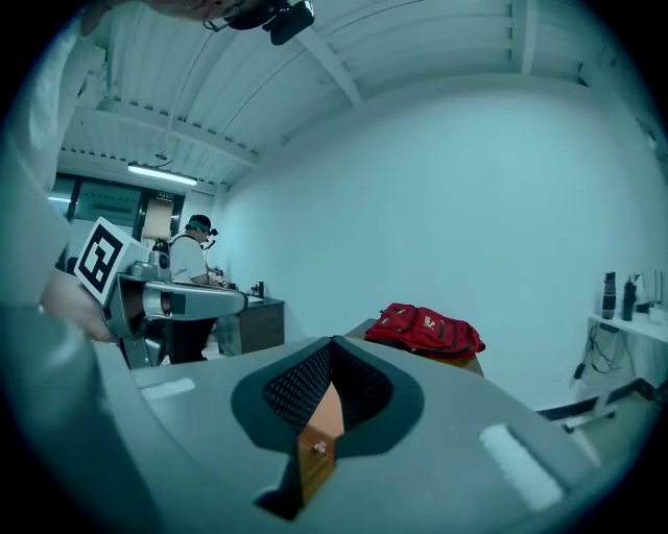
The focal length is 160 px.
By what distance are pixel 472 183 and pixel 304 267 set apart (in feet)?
4.437

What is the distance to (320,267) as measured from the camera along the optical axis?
125.3 cm

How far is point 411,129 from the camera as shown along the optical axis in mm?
867

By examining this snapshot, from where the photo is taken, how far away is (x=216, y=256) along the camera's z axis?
2700mm

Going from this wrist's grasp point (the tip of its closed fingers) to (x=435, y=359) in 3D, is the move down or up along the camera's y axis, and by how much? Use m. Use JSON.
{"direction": "down", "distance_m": 0.296}

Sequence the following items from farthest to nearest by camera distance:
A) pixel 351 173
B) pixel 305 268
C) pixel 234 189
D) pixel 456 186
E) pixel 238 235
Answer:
pixel 234 189 > pixel 238 235 > pixel 305 268 > pixel 351 173 > pixel 456 186

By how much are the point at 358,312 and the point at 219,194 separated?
341.2cm

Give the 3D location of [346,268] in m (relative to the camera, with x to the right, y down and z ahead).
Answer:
(0.077, 0.040, 1.125)

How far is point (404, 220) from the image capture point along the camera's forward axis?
35.83 inches

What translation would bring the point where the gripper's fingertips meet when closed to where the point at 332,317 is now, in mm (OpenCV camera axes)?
(-14, 367, 1067)

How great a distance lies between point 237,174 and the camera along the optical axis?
7.933 feet

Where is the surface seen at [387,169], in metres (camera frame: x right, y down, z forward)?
(0.363, -0.649, 0.970)

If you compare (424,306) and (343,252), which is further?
(343,252)

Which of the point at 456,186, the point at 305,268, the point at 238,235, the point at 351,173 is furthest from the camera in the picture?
the point at 238,235

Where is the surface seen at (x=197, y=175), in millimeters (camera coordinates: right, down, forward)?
(-2617, -1666, 2205)

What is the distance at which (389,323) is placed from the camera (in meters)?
0.641

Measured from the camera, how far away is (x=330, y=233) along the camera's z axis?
121.6cm

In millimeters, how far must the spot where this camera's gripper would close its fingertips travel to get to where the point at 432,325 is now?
659

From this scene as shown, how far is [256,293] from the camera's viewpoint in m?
1.680

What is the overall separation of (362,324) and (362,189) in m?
0.922

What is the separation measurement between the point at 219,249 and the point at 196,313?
323.9 centimetres

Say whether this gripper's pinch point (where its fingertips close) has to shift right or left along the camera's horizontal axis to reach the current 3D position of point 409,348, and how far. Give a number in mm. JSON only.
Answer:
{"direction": "right", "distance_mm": 287}

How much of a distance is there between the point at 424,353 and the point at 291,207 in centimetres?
153.9

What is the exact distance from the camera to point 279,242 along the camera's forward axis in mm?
1565

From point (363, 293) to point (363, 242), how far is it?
347 millimetres

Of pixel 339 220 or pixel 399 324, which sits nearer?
pixel 399 324
